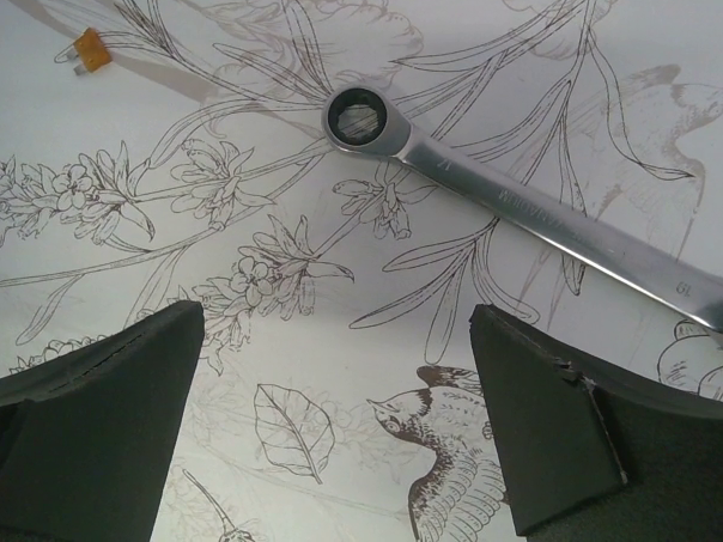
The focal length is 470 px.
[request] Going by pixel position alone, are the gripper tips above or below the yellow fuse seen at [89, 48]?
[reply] Below.
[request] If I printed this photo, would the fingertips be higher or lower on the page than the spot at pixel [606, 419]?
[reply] Higher.
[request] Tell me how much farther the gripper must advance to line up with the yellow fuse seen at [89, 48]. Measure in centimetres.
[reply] 14.5 centimetres.
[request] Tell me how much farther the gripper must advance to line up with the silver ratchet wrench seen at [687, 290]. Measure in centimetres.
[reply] 3.2 centimetres.
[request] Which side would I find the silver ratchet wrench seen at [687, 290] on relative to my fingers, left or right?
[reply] Right.
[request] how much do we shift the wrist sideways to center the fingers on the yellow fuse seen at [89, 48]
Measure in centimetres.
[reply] 12.1 centimetres left.
